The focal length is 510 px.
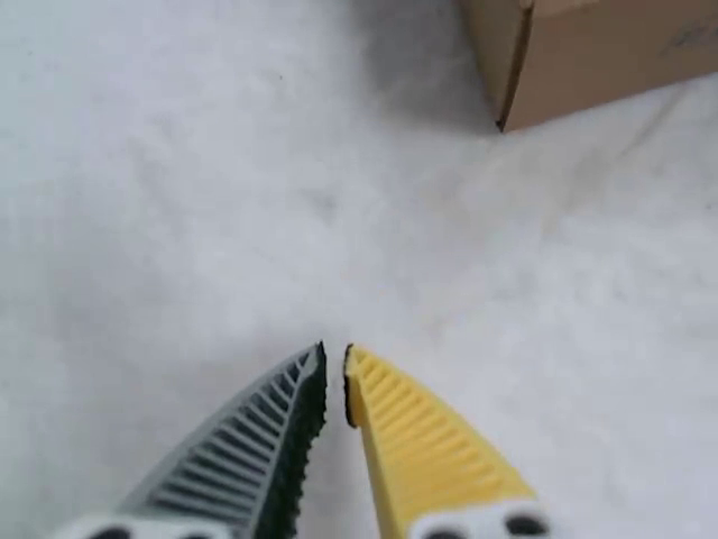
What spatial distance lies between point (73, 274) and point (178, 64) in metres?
0.07

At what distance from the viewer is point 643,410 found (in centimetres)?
13.6

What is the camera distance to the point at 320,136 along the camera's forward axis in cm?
15.5

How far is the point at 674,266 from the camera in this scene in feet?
0.46

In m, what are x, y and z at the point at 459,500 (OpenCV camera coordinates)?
(0.018, 0.038, 0.083)

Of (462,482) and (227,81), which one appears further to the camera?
(227,81)

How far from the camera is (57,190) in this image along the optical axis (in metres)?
0.17

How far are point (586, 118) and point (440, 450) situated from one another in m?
0.11

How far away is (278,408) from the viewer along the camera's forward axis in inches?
4.18

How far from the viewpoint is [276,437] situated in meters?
0.10

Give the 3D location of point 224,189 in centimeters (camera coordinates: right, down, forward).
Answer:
(-4.0, -2.4, 15.7)

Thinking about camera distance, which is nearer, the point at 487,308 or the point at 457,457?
the point at 457,457

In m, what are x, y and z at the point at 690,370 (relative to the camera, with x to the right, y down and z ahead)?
(0.090, 0.028, 0.135)

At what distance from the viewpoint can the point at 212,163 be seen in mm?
159

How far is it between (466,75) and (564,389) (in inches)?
3.70

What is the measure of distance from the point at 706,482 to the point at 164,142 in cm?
18.3

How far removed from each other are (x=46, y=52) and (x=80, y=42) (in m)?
0.01

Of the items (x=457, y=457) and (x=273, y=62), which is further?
(x=273, y=62)

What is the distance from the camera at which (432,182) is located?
150mm

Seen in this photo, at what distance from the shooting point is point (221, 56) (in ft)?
0.53

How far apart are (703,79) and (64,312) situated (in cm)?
20.2
